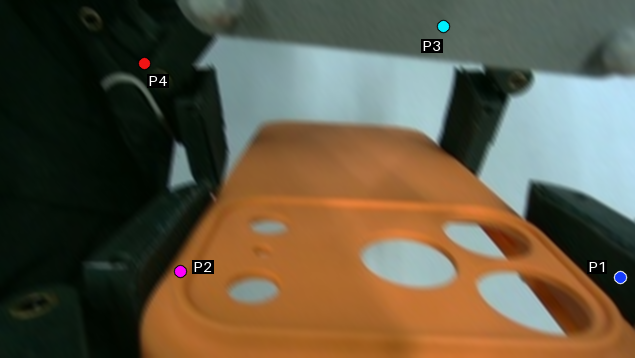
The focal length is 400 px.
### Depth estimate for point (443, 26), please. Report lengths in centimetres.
~8.6 cm

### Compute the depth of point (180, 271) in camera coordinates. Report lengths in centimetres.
~6.6 cm

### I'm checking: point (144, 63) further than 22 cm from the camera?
No

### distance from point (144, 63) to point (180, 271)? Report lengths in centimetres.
~7.7 cm

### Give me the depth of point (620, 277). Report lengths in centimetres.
~6.6 cm

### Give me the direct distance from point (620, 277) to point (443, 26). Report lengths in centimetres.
~5.9 cm

